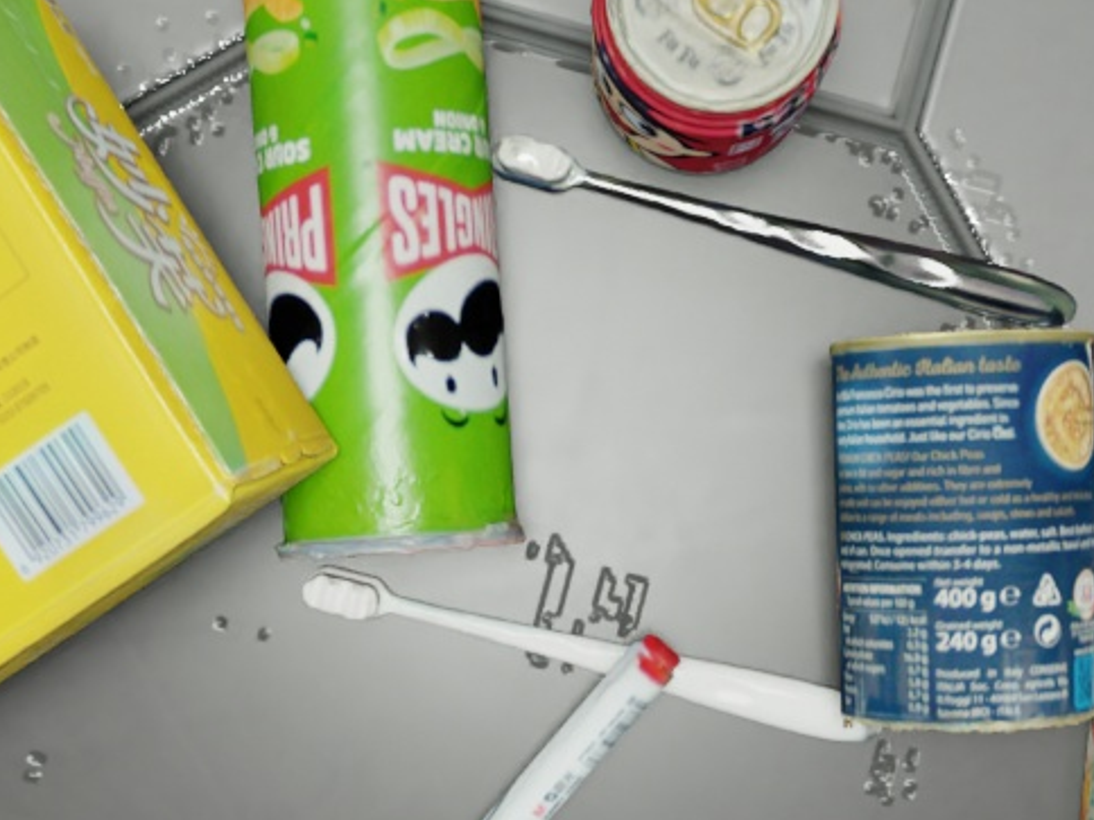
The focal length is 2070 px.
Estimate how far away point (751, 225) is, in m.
0.609
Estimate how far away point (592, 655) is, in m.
0.616
